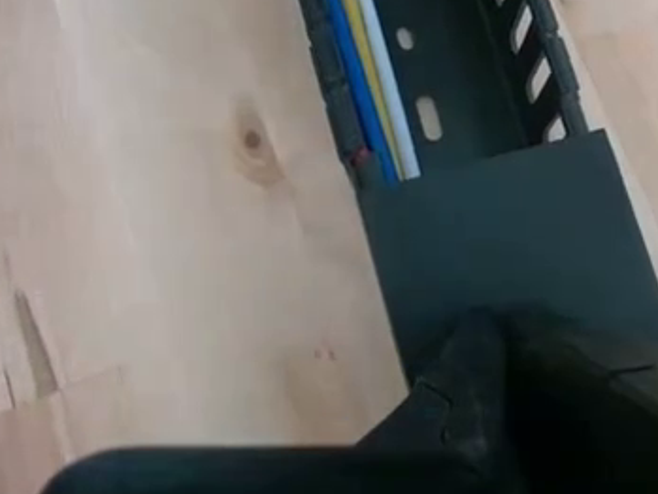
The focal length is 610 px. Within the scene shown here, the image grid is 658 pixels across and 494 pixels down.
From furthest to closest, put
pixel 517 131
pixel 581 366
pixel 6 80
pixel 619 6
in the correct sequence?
pixel 6 80 > pixel 619 6 > pixel 517 131 > pixel 581 366

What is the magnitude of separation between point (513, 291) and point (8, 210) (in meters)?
0.138

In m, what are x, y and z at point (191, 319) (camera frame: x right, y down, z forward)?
(-0.034, 0.019, 0.168)

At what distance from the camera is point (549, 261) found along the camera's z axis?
106mm

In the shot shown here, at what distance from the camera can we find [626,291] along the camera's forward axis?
10.3cm

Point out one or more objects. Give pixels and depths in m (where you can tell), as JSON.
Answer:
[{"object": "flat solid stretch", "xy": [515, 236], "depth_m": 0.107}, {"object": "cables", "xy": [355, 29]}]

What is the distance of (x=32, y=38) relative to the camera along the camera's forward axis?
0.607ft

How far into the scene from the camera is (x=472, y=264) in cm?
10.7

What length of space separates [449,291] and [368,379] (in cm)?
5.9

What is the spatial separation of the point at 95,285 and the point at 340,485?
14.8 centimetres

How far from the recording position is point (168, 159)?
175mm

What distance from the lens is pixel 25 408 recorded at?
0.170 meters

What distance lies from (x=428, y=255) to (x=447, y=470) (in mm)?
74

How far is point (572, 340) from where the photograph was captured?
8.0 cm

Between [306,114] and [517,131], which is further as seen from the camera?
[306,114]

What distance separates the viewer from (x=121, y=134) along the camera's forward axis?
17.8 centimetres

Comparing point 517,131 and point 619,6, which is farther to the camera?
point 619,6

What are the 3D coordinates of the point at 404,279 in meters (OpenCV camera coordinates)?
(0.014, 0.006, 0.109)
